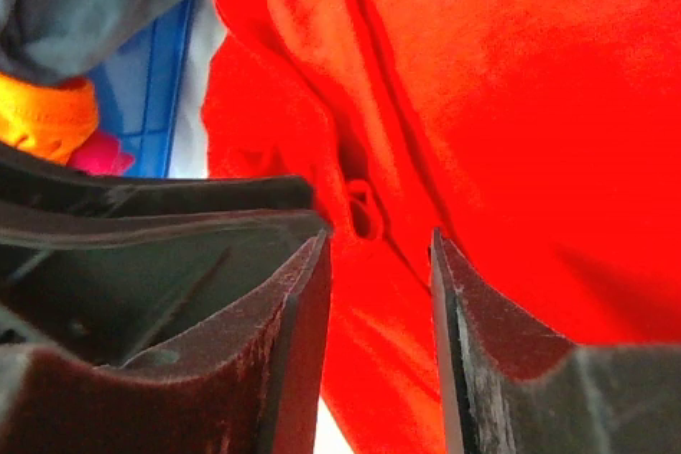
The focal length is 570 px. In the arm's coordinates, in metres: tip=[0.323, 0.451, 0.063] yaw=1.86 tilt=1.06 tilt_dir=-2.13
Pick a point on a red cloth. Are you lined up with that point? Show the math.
Red cloth: pixel (569, 48)
Going straight down, the gripper lands at: (474, 223)
Error right in the picture ≈ 0.032 m
Error up in the picture ≈ 0.051 m
Picture right, in the arm's axes = (cos(yaw), sin(yaw)) = (cos(1.86), sin(1.86)) = (-0.285, 0.958)
Picture up, in the arm's axes = (-sin(yaw), cos(yaw)) = (-0.958, -0.285)
Move = error right * picture right + error up * picture up = 0.032 * (-0.285, 0.958) + 0.051 * (-0.958, -0.285) = (-0.058, 0.016) m
New position = tip + move = (0.323, 0.451) + (-0.058, 0.016) = (0.265, 0.467) m
Length of the move = sqrt((-0.058)^2 + 0.016^2) = 0.060 m
Lined up (within 0.02 m)? 0.060 >= 0.02, so no
